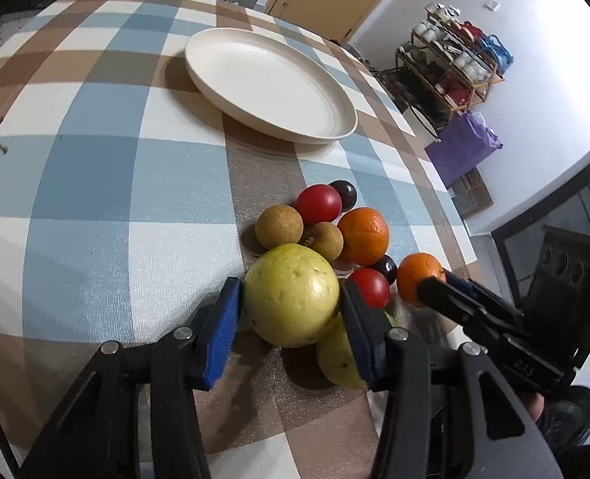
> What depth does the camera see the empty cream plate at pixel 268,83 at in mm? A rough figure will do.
239 mm.
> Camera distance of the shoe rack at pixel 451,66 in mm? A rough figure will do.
1035 mm.
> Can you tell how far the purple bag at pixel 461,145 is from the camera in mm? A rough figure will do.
1097 mm.
